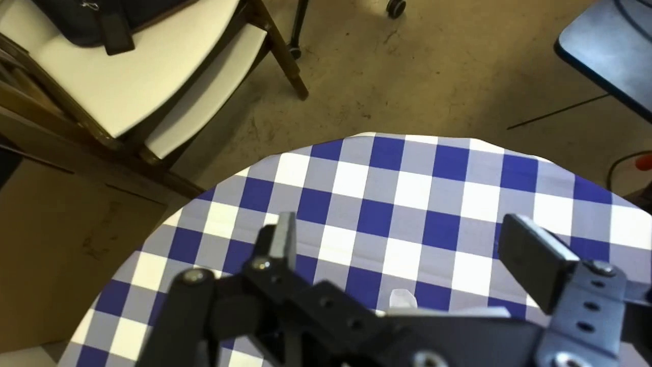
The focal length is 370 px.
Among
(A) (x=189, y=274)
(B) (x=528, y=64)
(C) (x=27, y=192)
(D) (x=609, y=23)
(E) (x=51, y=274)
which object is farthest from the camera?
(B) (x=528, y=64)

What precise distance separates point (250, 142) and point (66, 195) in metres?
0.607

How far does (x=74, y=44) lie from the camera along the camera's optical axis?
0.861m

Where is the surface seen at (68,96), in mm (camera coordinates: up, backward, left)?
(185, -796, 549)

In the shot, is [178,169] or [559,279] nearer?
[559,279]

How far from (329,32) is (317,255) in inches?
47.63

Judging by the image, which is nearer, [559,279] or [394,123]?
[559,279]

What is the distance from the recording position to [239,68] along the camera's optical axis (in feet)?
3.139

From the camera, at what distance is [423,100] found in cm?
133.7

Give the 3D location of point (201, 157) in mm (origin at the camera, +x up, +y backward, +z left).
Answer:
(99, -1437, 477)

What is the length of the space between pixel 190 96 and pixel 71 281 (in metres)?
0.728

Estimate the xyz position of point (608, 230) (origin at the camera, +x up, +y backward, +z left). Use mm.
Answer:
(-54, -430, -324)

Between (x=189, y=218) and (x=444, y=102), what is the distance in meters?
1.058

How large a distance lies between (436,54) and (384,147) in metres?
1.022

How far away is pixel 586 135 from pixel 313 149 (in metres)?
1.105

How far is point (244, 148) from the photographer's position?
4.638 ft

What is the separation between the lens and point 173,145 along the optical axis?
0.924 metres

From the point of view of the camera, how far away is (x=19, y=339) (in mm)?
1115

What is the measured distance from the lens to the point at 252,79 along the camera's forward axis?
4.871ft

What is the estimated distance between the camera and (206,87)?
0.956m

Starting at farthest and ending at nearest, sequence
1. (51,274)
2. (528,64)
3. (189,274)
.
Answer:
(528,64) → (51,274) → (189,274)

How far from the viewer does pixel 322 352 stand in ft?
0.341
